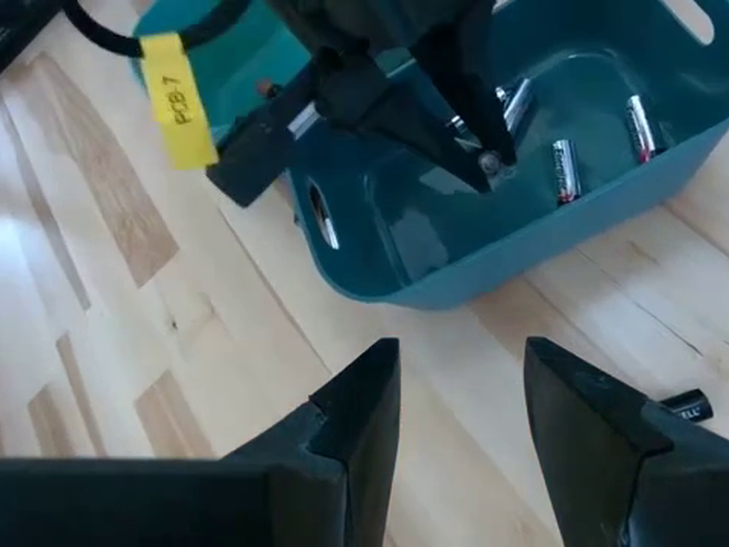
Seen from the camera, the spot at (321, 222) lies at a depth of 25 centimetres.
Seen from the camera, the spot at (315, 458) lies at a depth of 6 centimetres.
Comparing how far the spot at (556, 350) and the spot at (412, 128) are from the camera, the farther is the spot at (412, 128).
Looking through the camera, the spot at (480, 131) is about 23 centimetres away.
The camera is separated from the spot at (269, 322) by 33 centimetres.
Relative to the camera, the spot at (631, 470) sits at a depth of 6 centimetres.
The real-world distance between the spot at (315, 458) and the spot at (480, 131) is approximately 20 centimetres.
